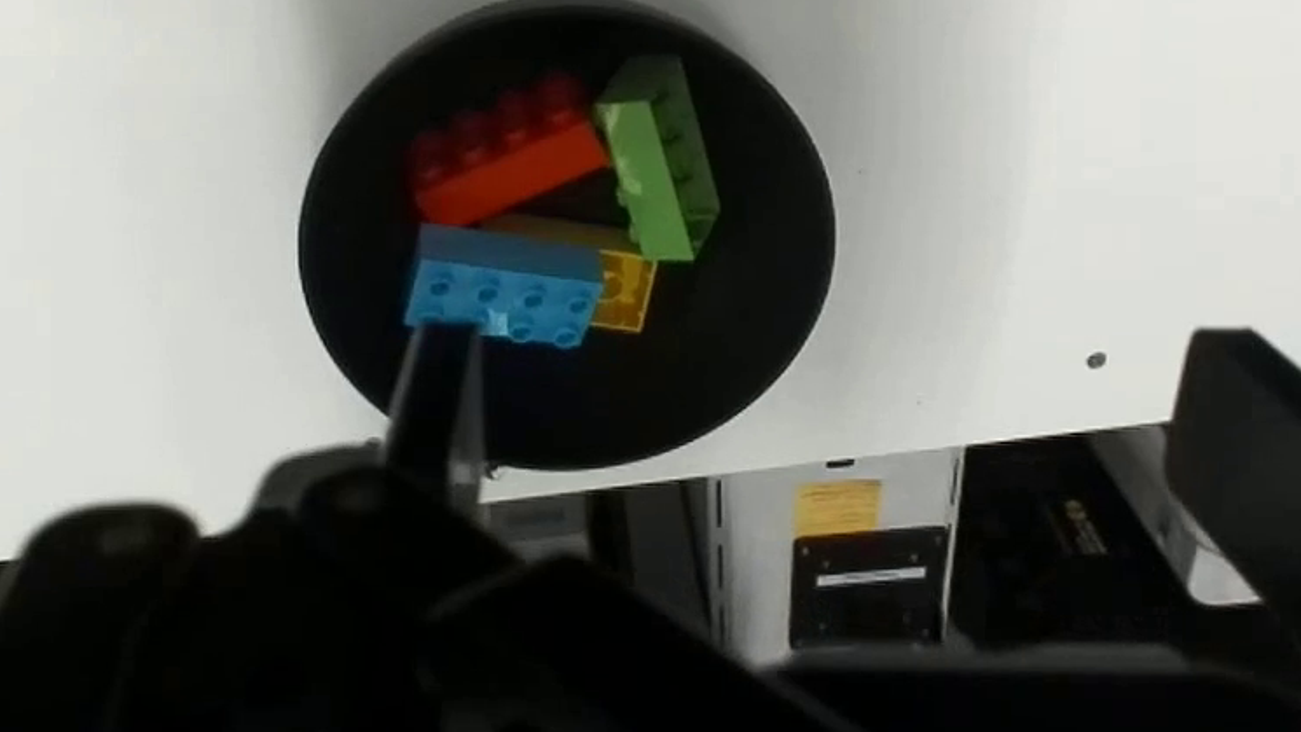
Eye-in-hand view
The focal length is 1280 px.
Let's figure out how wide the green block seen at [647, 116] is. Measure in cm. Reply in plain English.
About 3.3 cm across.
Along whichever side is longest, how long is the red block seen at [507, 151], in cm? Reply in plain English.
close to 6.5 cm
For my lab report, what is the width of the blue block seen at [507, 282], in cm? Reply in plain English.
Somewhere near 3.6 cm.
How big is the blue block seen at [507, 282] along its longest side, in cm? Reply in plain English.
It's about 6.3 cm long.
